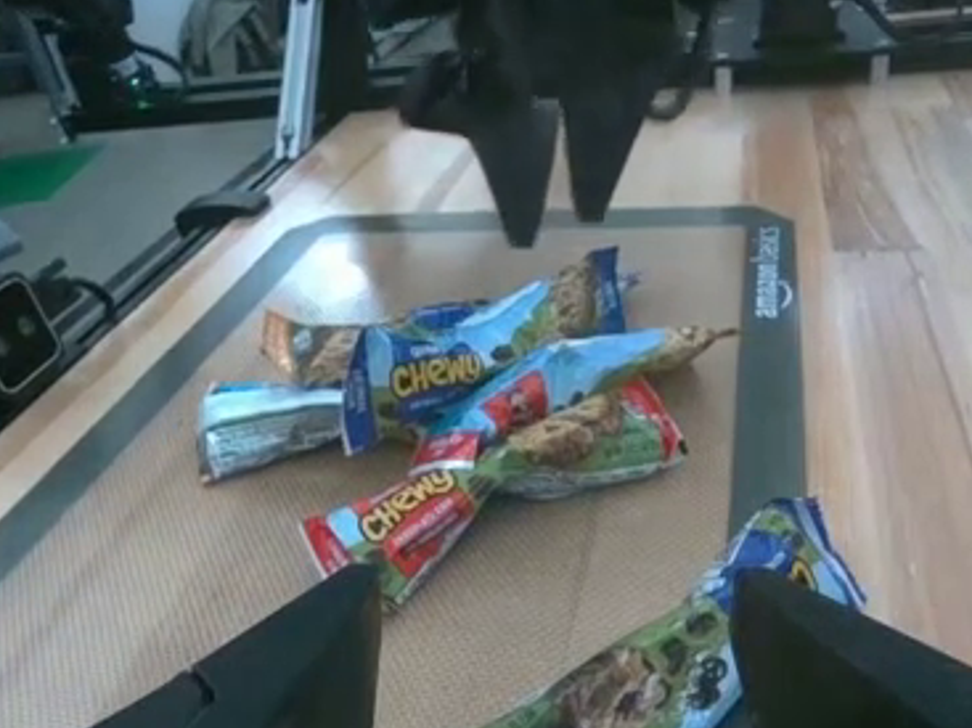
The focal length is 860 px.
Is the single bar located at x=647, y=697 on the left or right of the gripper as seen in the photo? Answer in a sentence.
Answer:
Relative to my fingers, the single bar located at x=647, y=697 is on my right.
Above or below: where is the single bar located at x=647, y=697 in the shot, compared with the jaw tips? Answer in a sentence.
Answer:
The single bar located at x=647, y=697 appears below the jaw tips in the shot.
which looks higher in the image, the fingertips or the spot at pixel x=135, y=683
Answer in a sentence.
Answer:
In the image, the fingertips appear higher than the spot at pixel x=135, y=683.
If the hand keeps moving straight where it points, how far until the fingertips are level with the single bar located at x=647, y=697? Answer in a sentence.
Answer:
Only counting the approach direction, the single bar located at x=647, y=697 is forward of the fingertip plane by 2.9 in.
